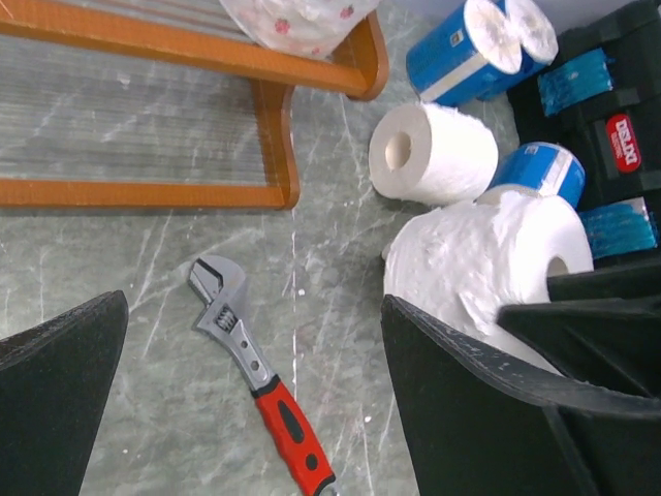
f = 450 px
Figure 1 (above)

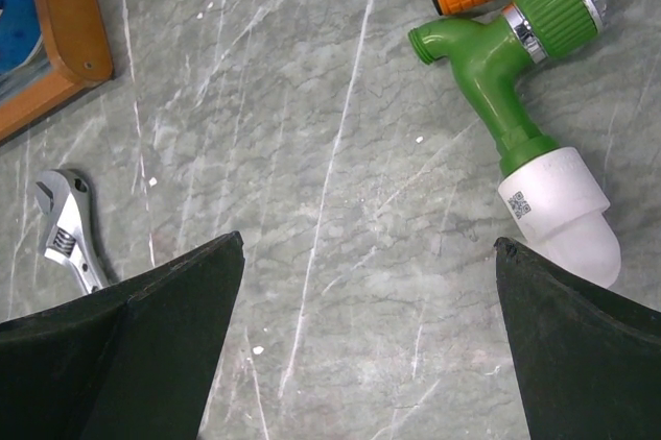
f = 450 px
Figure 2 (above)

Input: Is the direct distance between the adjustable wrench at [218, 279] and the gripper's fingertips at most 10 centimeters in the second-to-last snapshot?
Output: Nope
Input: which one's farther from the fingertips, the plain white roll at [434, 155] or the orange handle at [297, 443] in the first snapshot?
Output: The plain white roll
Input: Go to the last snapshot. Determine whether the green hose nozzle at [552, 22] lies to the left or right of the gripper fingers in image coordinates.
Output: Right
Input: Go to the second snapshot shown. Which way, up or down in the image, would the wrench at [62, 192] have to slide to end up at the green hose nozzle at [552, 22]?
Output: Up
